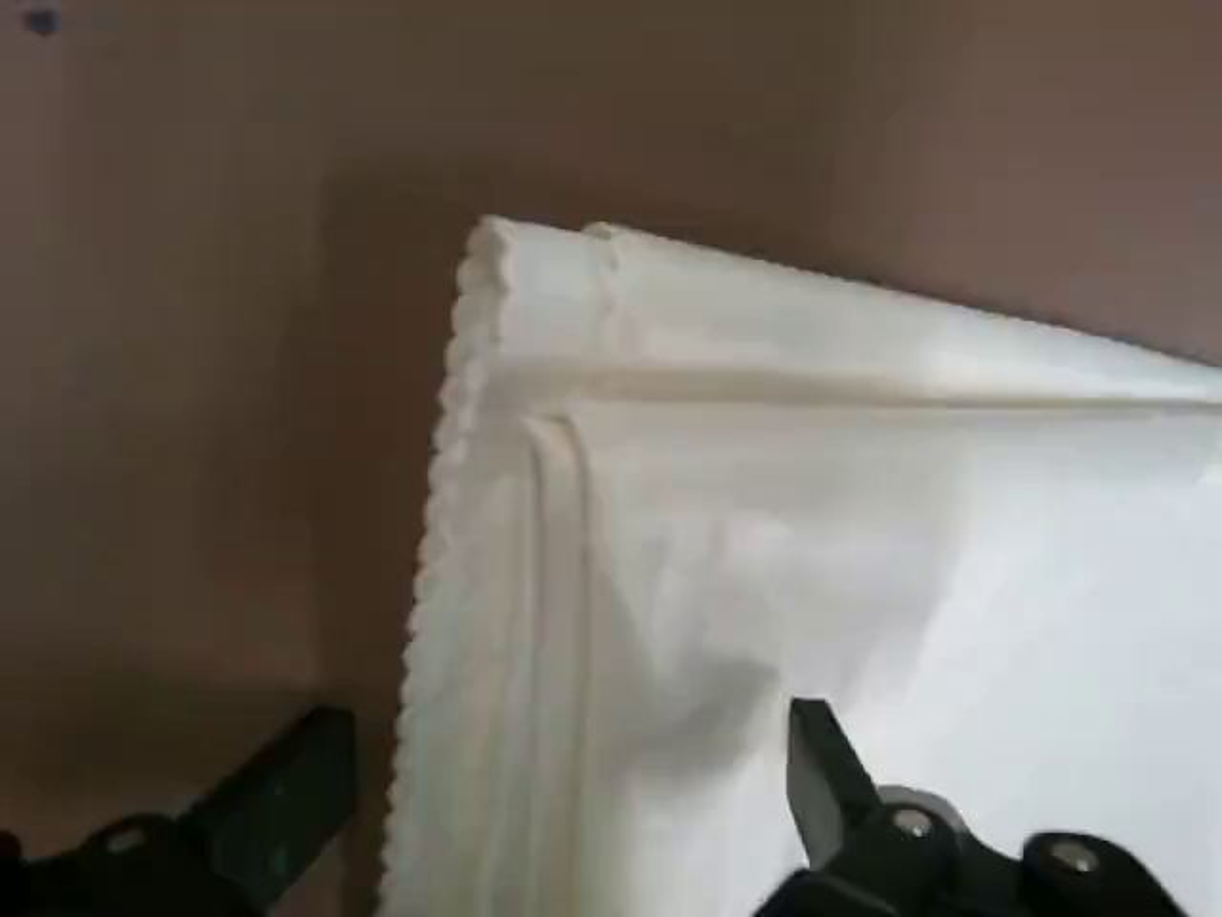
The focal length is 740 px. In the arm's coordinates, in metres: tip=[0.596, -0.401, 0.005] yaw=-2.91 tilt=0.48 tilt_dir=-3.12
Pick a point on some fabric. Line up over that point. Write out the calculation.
Fabric: at (736, 486)
Going straight down, the gripper lands at: (575, 709)
Gap right in the picture ≈ 0.031 m
Gap up in the picture ≈ 0.048 m
Picture right, in the arm's axes = (cos(yaw), sin(yaw)) = (cos(-2.91), sin(-2.91)) = (-0.973, -0.230)
Picture up, in the arm's axes = (-sin(yaw), cos(yaw)) = (0.230, -0.973)
Move = gap right · picture right + gap up · picture up = 0.031 · (-0.973, -0.230) + 0.048 · (0.230, -0.973) = (-0.019, -0.054) m
Goal = tip + move = (0.596, -0.401) + (-0.019, -0.054) = (0.577, -0.455) m
Length of the move = √((-0.019)² + (-0.054)²) = 0.057 m
Lined up to begin with (within 0.02 m)? 0.057 ≥ 0.02, so no
